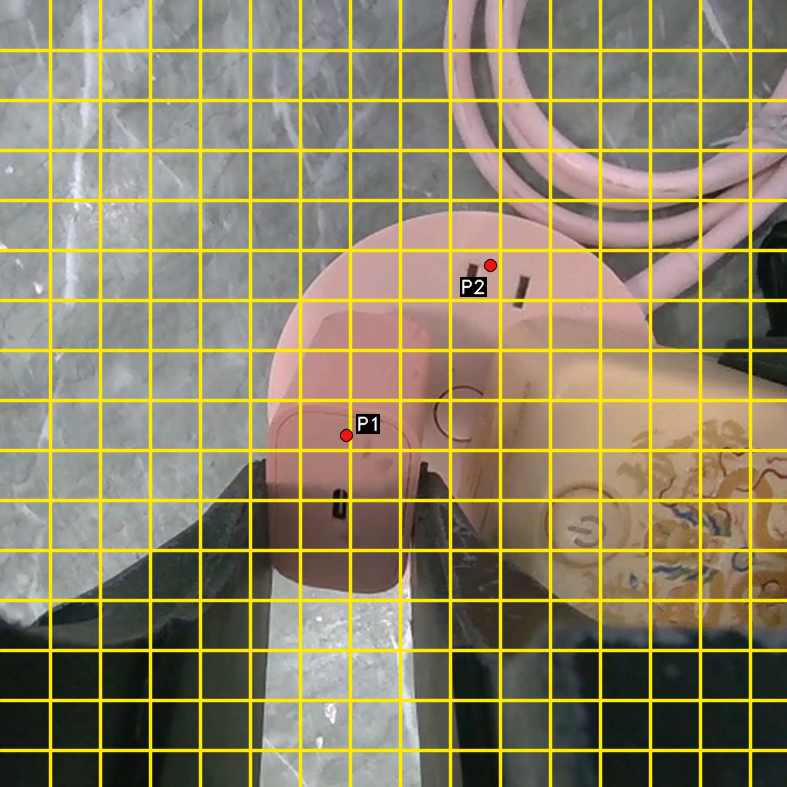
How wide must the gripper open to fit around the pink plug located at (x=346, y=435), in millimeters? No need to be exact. Somewhere near 27 mm.
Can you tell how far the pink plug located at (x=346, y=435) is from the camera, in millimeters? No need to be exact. Maybe 125 mm.
